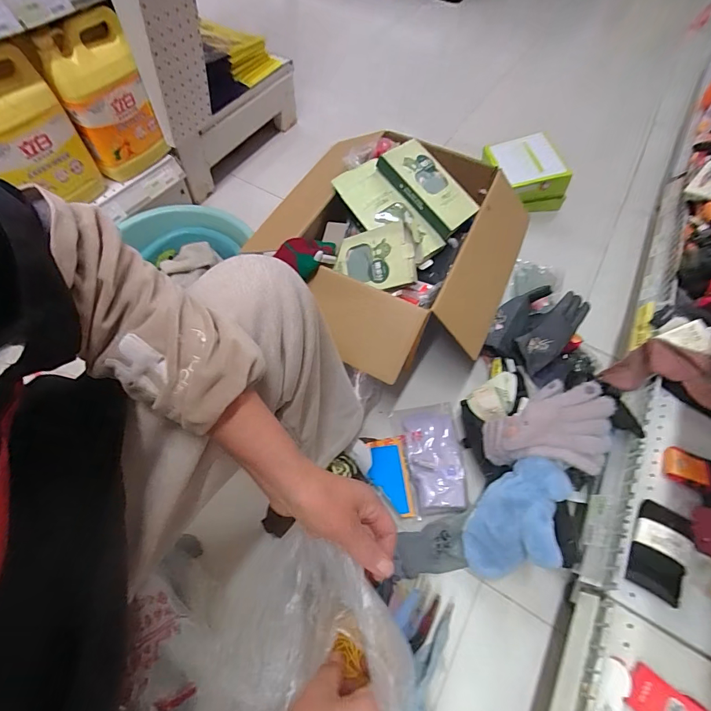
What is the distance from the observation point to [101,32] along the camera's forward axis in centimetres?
69.9

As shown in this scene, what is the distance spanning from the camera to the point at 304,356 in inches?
16.21

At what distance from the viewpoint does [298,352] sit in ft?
1.30

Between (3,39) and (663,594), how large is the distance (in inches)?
51.05

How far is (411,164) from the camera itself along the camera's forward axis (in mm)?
783

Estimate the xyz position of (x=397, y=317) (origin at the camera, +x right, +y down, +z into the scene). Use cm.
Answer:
(7.4, -6.7, 67.8)

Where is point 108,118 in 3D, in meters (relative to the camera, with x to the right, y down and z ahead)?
(-0.492, -0.472, 0.765)

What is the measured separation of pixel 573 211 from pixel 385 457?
97.9 cm

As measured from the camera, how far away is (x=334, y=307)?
0.69 metres

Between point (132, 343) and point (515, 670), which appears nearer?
point (132, 343)

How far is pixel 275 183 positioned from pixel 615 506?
1.14 metres

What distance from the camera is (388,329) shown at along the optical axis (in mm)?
681

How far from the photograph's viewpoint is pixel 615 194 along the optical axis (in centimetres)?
125.7

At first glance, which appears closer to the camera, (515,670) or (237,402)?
(237,402)

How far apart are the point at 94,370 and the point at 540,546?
2.015 feet

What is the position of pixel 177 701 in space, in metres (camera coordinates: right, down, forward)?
(-0.185, 0.360, 0.400)

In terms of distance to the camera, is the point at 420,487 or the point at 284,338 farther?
the point at 420,487

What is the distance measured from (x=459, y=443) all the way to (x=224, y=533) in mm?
470

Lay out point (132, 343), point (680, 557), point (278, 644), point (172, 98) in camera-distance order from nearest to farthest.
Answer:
point (132, 343)
point (278, 644)
point (680, 557)
point (172, 98)

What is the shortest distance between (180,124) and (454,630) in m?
1.14

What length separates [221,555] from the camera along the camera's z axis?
0.68 m

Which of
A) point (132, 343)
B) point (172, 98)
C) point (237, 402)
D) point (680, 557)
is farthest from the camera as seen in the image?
point (172, 98)

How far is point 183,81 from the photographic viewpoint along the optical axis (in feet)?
2.66
